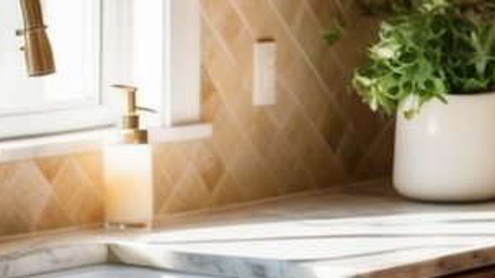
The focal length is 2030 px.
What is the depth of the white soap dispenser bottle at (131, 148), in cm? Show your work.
Opposite edges: (128, 84), (128, 229)
True size: about 22.3 cm
Apparent size = 229 - 84 = 145 px
Distance from the camera = focal length * true size / apparent size = 2030 * 22.3 / 145 = 312.2 cm
